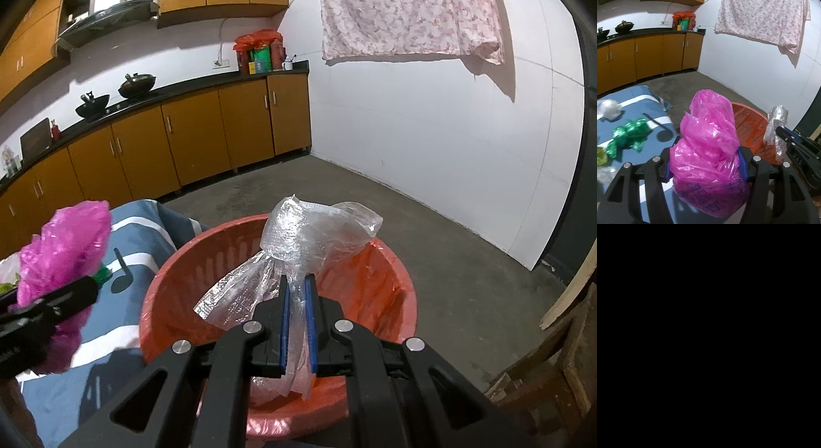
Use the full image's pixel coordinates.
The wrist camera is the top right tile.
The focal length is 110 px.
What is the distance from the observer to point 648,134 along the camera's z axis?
0.665 feet

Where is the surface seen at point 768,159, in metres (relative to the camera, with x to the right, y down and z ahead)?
(0.183, 0.143, 0.263)

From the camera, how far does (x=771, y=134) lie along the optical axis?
0.599ft

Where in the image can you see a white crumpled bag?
[608, 108]

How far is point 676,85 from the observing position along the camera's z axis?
4.651ft

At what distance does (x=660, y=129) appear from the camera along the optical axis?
0.218 meters

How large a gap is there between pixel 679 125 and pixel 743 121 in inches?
25.28

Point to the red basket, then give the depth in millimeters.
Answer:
(752, 127), 378 millimeters

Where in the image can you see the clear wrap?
[776,124]

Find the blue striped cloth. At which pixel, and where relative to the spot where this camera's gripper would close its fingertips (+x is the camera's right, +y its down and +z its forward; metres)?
[642, 103], offset (-0.198, -0.061, 0.144)

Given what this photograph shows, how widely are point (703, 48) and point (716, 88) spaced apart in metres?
0.836

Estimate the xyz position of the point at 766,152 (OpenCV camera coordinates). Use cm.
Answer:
(19.2, 13.4, 29.7)

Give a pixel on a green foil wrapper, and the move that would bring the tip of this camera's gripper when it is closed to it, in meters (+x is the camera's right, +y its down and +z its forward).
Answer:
(628,136), offset (-0.152, 0.011, 0.027)

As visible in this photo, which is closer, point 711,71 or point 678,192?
point 678,192

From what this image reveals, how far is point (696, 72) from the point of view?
1.959 meters

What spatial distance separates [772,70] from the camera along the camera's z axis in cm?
103.6

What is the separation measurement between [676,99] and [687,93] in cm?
18.5

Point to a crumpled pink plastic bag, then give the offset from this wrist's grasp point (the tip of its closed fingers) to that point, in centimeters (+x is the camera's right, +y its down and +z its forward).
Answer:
(709, 138), offset (0.3, -1.7, -5.6)

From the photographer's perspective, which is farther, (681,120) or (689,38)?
(689,38)

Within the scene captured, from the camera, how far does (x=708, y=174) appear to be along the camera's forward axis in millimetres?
64

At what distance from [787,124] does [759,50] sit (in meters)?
0.990

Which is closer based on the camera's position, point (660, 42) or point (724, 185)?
point (724, 185)

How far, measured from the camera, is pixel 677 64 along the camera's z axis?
1610mm
